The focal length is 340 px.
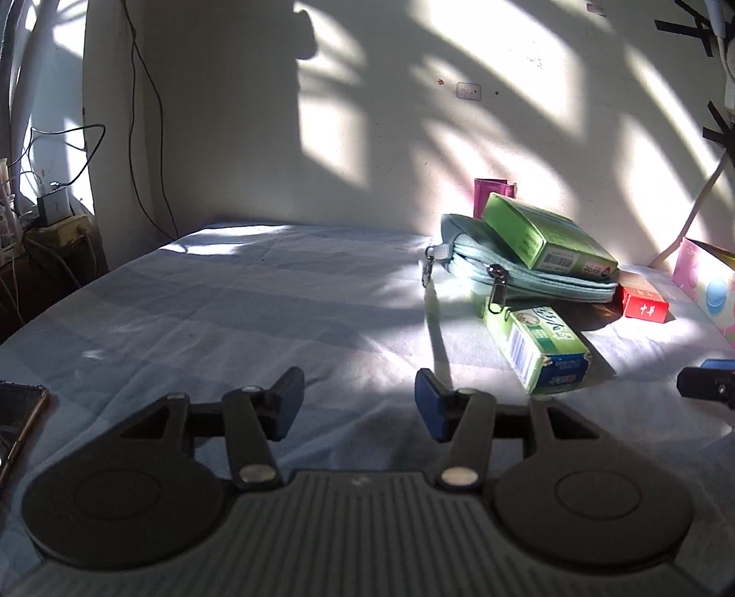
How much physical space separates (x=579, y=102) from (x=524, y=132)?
10.0cm

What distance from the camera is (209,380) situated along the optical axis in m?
0.200

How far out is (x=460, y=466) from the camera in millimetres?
63

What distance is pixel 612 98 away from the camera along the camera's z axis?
12.73 inches

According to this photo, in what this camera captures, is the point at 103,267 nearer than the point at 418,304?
No

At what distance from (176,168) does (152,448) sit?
62.0 cm

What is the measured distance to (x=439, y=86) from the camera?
0.392 m

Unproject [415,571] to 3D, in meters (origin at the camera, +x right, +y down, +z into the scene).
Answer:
(0.009, 0.042, 0.038)

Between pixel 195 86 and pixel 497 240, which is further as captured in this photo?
pixel 195 86

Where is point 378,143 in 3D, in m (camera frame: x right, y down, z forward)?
(0.029, -0.214, 0.451)

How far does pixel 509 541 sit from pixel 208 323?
0.265 m

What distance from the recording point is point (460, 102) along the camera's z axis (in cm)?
39.6

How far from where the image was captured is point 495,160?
42.1cm

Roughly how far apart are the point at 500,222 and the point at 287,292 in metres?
0.199

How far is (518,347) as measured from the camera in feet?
0.665

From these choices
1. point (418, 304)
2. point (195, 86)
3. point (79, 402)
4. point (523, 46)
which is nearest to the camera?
point (79, 402)

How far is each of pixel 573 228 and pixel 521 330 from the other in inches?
6.36

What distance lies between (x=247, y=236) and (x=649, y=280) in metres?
0.591

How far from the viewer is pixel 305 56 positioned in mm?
409

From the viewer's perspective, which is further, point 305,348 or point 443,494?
point 305,348

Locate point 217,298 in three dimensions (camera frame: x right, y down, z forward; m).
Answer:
(-0.131, 0.003, 0.302)

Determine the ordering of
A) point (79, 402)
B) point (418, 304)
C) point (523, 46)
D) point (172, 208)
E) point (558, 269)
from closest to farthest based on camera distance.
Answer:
point (79, 402) → point (558, 269) → point (418, 304) → point (523, 46) → point (172, 208)

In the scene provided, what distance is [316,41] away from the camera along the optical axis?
0.394 meters
